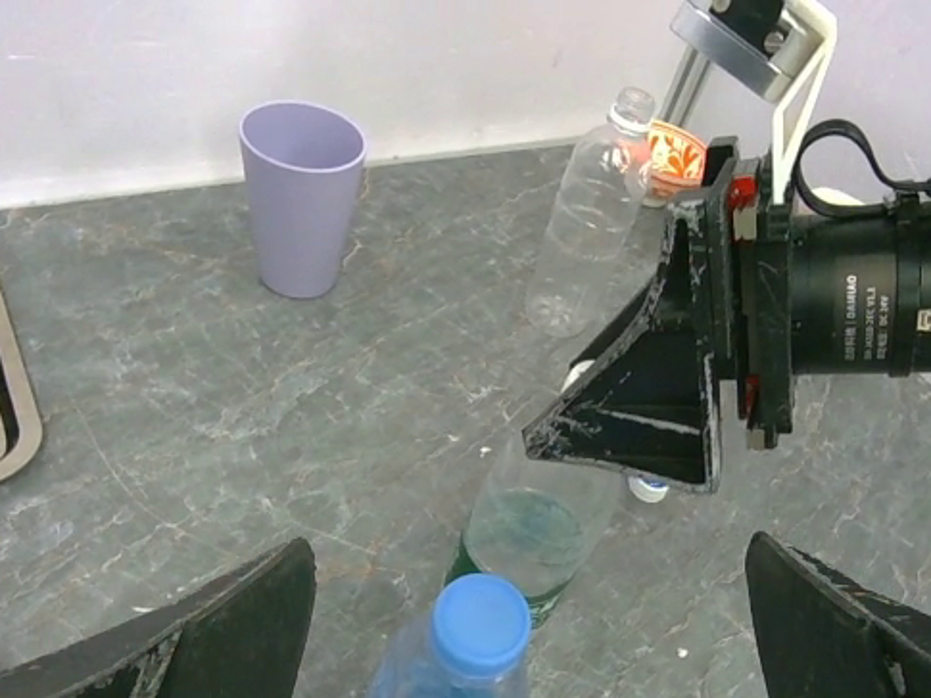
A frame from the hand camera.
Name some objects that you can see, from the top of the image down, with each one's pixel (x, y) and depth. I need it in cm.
1. purple plastic cup: [304, 162]; 57.6 cm
2. clear plastic bottle: [605, 183]; 55.2 cm
3. clear plastic bottle: [534, 524]; 34.4 cm

